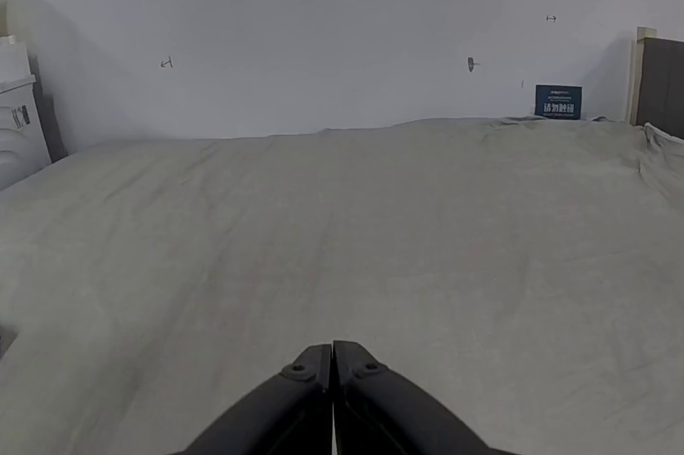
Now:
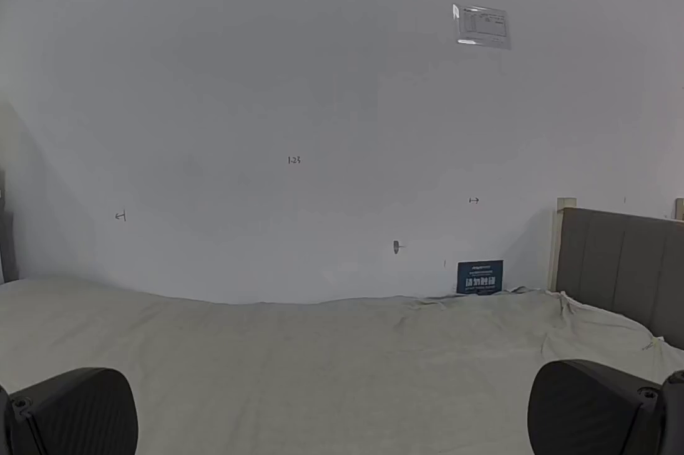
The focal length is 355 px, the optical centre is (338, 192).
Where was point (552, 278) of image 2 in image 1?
[633, 109]
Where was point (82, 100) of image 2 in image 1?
out of view
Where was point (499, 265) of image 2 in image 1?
[578, 91]
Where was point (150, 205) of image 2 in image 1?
[197, 45]
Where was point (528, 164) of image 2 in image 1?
out of view
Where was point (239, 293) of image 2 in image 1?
[303, 123]
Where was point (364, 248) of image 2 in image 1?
[436, 65]
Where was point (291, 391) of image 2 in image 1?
[381, 201]
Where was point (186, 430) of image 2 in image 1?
[264, 252]
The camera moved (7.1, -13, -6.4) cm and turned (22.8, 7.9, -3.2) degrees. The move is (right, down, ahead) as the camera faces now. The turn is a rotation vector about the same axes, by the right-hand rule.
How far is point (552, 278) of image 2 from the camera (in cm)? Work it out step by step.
Same point in image 1: (633, 109)
Lens distortion: too large to triangulate
Estimated depth ≈ 109.8 cm
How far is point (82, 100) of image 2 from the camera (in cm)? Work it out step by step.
Same point in image 1: out of view, so can't triangulate
Estimated depth ≈ 109.4 cm
